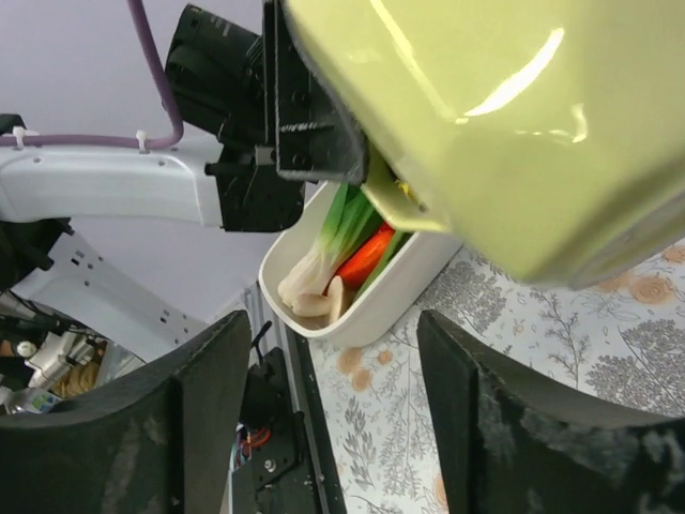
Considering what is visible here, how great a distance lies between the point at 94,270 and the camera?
0.443 meters

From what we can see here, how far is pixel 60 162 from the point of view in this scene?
340 mm

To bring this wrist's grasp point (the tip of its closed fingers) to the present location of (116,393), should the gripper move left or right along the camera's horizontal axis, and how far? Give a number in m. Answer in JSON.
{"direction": "left", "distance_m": 0.037}

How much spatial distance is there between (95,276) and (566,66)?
0.455 metres

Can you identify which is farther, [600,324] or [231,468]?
[231,468]

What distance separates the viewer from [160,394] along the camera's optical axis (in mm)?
79

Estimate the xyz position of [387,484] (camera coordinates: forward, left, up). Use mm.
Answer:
(442, -44, -219)

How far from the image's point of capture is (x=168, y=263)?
0.820m

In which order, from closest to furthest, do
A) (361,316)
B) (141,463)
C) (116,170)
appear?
(141,463)
(116,170)
(361,316)

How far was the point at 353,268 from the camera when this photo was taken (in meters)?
0.617

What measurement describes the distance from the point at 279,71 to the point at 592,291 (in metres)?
0.351

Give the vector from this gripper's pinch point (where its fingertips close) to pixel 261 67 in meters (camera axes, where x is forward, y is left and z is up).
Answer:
(0.141, 0.048, 0.138)

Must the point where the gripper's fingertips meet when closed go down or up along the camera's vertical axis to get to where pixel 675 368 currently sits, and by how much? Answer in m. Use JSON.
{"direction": "down", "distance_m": 0.064}

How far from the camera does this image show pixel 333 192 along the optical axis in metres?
0.727

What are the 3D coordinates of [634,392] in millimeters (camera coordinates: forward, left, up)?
(355, -225, -104)

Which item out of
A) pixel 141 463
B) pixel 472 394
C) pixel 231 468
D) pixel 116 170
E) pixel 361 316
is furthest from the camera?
pixel 231 468

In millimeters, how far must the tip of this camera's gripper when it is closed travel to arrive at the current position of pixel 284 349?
552

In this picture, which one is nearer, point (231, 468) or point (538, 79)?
point (538, 79)

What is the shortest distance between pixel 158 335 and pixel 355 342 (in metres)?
0.223

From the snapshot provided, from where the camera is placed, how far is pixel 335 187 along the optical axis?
726mm

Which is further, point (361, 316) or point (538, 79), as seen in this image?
point (361, 316)

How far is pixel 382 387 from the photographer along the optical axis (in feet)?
1.707

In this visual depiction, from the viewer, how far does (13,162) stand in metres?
0.337

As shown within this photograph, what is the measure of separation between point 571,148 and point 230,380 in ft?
0.315

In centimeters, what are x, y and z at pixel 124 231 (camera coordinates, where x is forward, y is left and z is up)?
(76.8, 36.5, 4.2)

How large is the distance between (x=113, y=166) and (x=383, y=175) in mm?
248

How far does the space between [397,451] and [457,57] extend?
43.6cm
